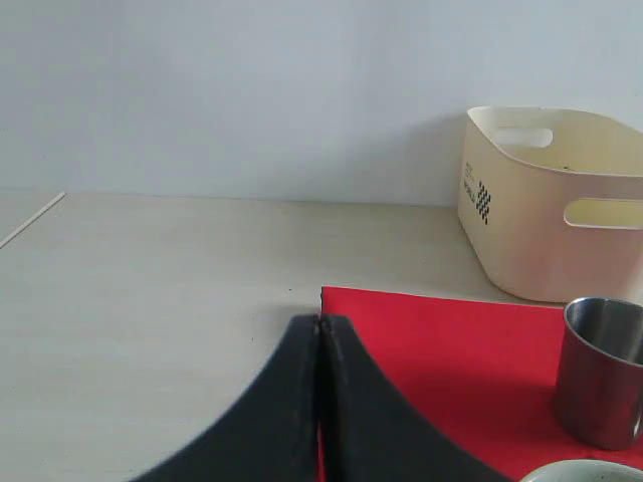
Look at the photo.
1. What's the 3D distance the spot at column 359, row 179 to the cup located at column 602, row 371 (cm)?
42.2 cm
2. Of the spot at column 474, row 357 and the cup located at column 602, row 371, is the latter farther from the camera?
no
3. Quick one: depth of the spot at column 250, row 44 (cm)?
62.0 cm
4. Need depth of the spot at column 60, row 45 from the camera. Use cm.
62.9 cm
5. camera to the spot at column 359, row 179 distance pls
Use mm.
686 mm
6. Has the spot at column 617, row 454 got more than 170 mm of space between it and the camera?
yes
